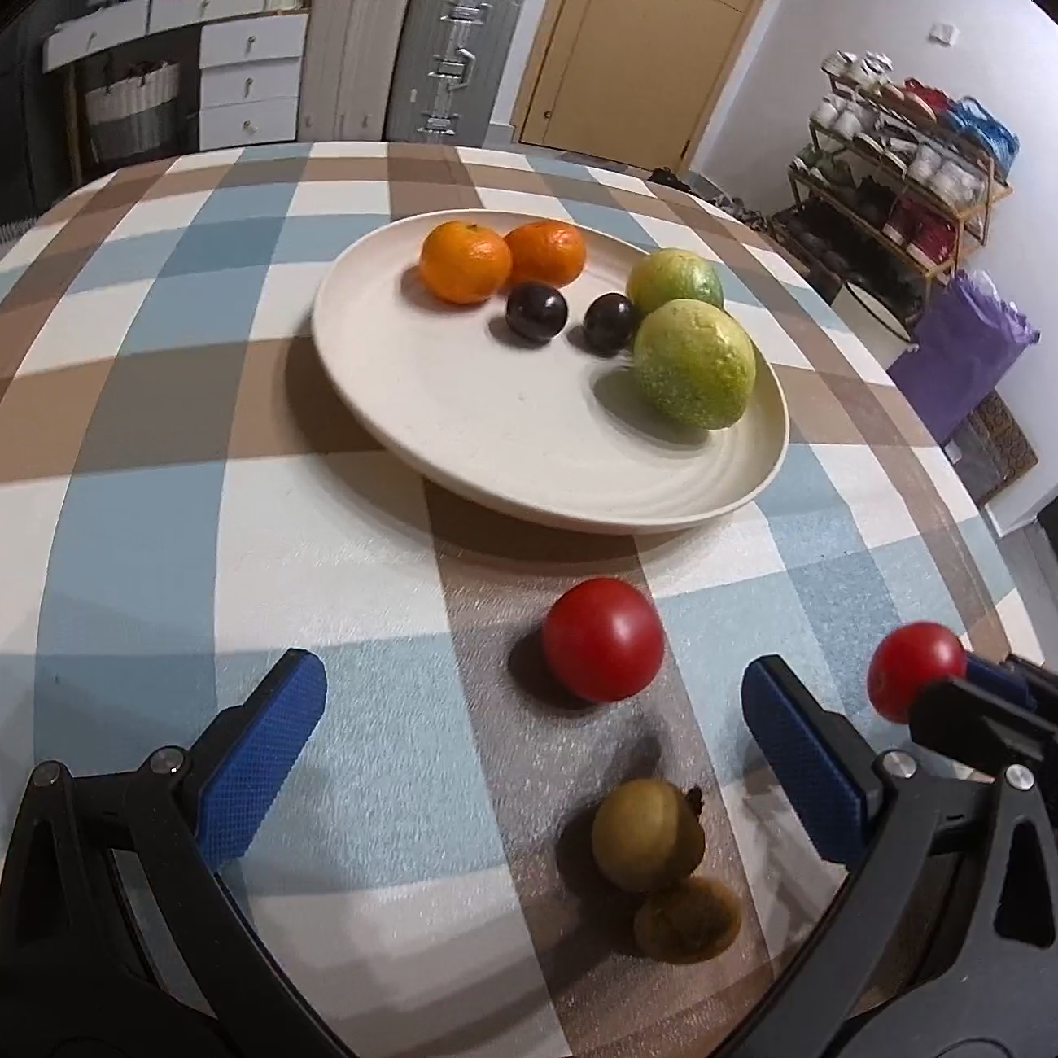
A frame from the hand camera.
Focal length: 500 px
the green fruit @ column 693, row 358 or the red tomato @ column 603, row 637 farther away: green fruit
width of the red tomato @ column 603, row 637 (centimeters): 3.4
